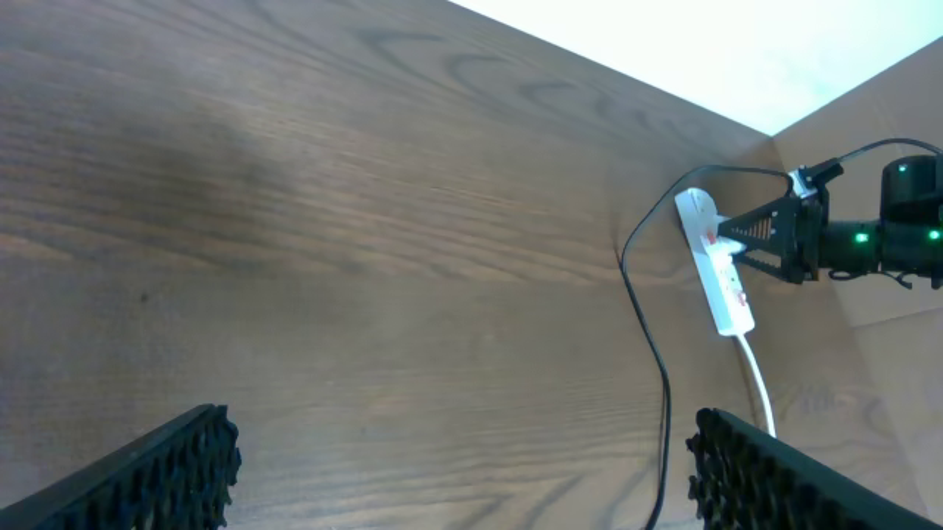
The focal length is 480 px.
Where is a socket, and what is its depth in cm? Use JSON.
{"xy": [719, 265], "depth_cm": 64.0}
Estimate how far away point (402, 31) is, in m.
0.500
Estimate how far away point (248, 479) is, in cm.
28.8
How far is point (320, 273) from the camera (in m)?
0.358
